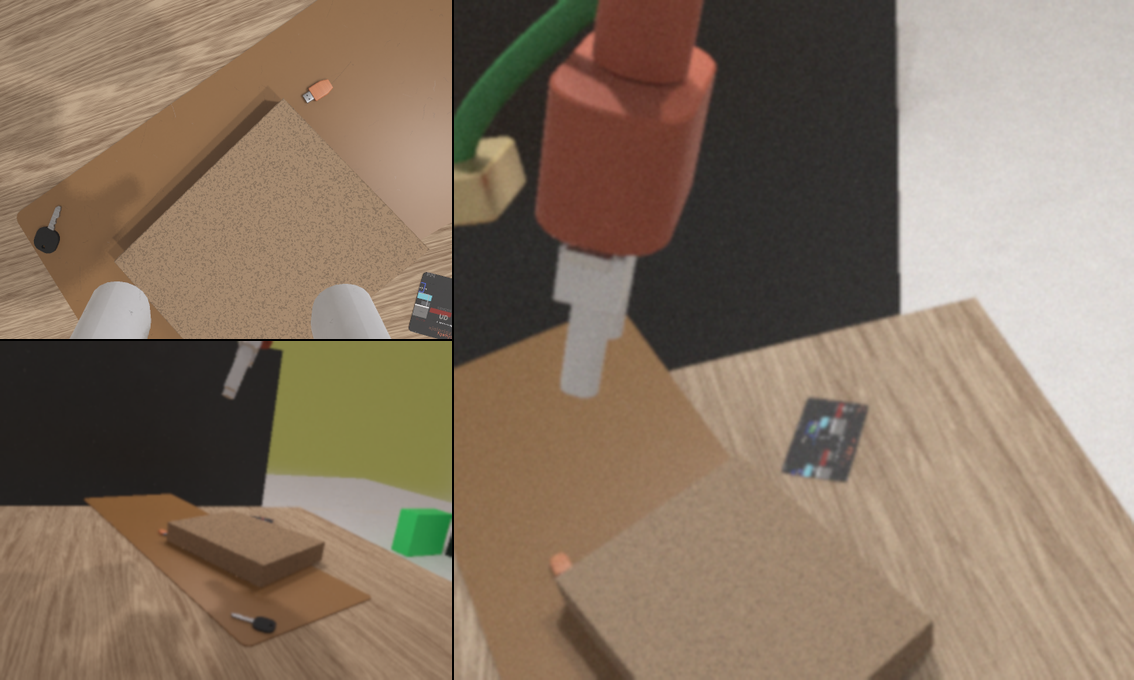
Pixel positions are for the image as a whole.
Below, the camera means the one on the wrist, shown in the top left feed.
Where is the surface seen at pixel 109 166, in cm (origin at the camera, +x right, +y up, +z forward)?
(-11.1, 0.3, 34.9)

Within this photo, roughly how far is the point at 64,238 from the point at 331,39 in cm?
31.0

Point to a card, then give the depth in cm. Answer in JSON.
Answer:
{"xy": [447, 311], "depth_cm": 31.1}

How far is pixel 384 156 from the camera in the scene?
1.017 feet

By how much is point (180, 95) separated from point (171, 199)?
96 millimetres

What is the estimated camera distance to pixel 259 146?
29.4 cm

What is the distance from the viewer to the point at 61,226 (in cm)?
36.1

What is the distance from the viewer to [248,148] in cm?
29.5

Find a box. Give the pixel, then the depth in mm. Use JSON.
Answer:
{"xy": [266, 244], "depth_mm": 297}

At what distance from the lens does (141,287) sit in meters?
0.32

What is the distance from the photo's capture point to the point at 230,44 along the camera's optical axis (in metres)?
0.33

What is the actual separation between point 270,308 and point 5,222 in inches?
10.83

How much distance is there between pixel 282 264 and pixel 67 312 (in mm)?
226

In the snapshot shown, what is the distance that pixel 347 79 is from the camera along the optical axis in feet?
1.02

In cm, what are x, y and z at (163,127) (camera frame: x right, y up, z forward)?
(-5.8, 3.9, 33.9)

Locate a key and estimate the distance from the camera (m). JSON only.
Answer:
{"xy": [48, 234], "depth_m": 0.360}

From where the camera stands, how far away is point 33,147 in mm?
363

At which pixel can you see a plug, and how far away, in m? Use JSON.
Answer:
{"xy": [318, 90], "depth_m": 0.310}
